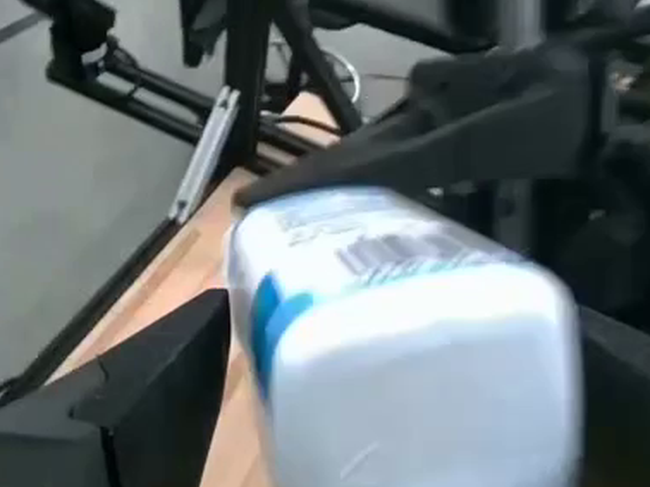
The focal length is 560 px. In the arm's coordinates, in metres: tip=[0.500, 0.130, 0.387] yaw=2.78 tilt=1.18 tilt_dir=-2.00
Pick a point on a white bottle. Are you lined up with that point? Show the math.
White bottle: pixel (406, 327)
Spot straight below the gripper: (371, 310)
Gap right in the picture ≈ -0.006 m, ignoring height (the point only appears right of the landing spot because of the viewpoint)
Gap up in the picture ≈ -0.028 m
Picture right, in the arm's axes = (cos(yaw), sin(yaw)) = (cos(2.78), sin(2.78)) = (-0.935, 0.354)
Picture up, in the arm's axes = (-sin(yaw), cos(yaw)) = (-0.354, -0.935)
Move = gap right × picture right + gap up × picture up = -0.006 × (-0.935, 0.354) + (-0.028) × (-0.354, -0.935) = (0.016, 0.024) m
Goal = tip + move = (0.500, 0.130) + (0.016, 0.024) = (0.516, 0.154) m
Distance to move = √(0.016² + 0.024²) = 0.029 m
Lined up (within 0.02 m)? 0.029 ≥ 0.02, so no
